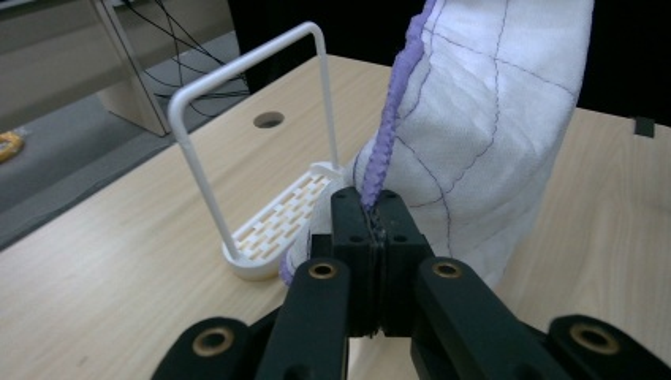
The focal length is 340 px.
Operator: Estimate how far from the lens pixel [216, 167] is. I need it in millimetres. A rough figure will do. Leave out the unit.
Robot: 468
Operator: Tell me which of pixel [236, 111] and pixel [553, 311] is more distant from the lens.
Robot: pixel [236, 111]
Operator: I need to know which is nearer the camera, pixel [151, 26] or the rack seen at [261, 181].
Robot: rack seen at [261, 181]
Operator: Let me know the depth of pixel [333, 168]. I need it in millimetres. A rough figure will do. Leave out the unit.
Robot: 406
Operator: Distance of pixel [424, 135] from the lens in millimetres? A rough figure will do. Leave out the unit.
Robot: 125
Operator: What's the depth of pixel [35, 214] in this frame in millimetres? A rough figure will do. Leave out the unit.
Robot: 1341
